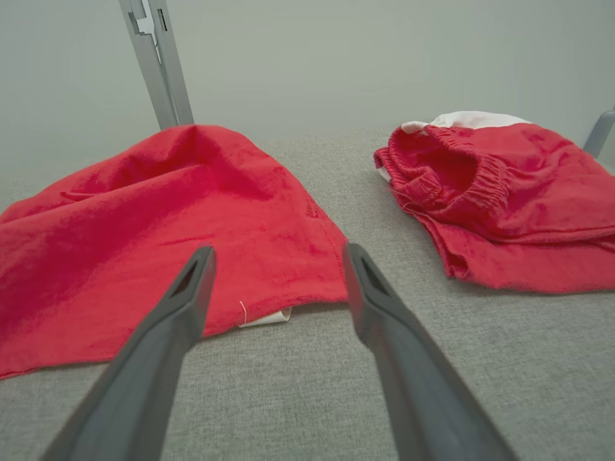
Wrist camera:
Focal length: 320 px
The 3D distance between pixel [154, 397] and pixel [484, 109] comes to 848 millimetres.
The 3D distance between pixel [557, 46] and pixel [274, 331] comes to 839 millimetres.
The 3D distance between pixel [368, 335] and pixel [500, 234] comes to 163 millimetres.
